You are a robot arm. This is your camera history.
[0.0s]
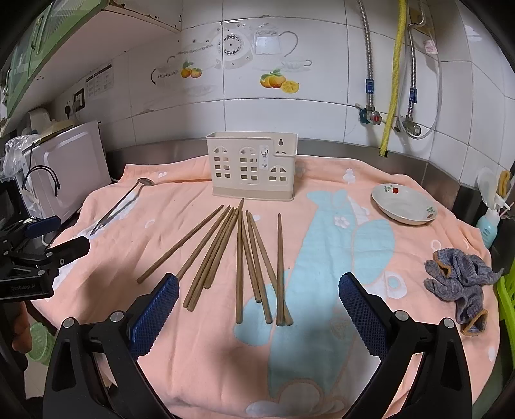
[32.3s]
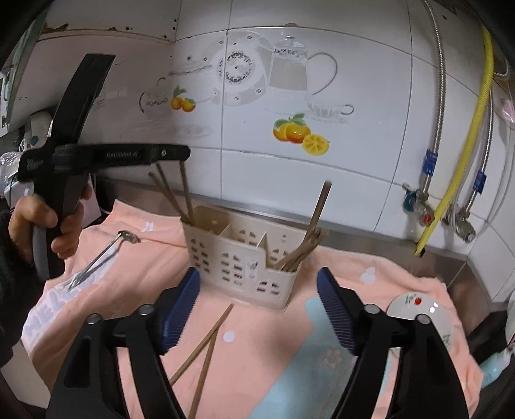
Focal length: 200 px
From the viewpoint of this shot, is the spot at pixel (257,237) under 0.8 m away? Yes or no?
Yes.

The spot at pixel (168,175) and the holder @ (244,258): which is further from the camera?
The spot at pixel (168,175).

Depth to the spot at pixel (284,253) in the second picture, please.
~0.319 m.

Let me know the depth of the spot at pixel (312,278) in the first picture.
~0.260 m.

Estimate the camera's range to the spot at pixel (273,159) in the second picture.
~0.348 m.

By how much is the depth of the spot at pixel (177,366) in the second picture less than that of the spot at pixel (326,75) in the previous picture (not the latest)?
0.170 m.

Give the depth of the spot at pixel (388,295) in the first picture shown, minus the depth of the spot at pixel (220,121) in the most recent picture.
-0.117 m.

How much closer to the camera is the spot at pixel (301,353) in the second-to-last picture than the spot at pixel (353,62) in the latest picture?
0.042 m.

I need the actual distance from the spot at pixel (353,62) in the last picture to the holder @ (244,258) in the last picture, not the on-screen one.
~0.355 m.

